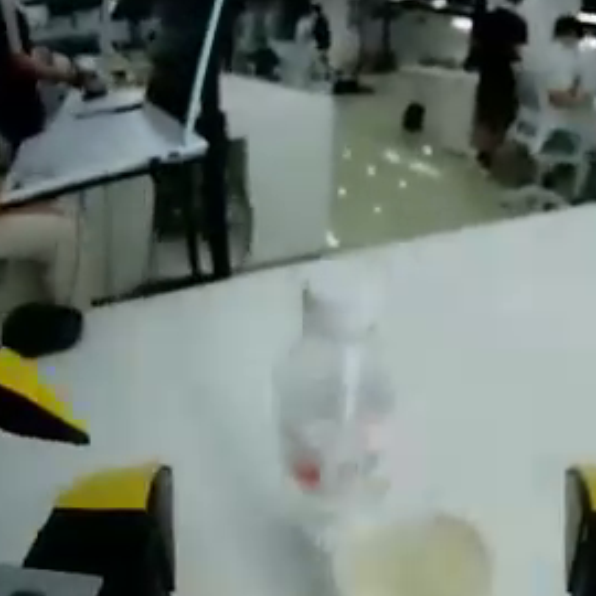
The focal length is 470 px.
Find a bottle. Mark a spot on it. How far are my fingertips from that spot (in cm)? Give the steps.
Where the fingertips would meet: pixel (404, 459), depth: about 12.8 cm
Bottle: pixel (334, 378), depth: about 20.0 cm
Ahead = object depth - fingertip depth = 20.0 - 12.8 = 7.2 cm
Right of the fingertips: about -2.5 cm
Down from the fingertips: about -0.7 cm
Total distance = sqrt(ahead^2 + right^2 + down^2) = sqrt(7.2^2 + (-2.5)^2 + (-0.7)^2) = 7.7 cm
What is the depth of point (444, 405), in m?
0.378
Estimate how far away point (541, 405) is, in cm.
37.9
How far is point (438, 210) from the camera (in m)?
3.003
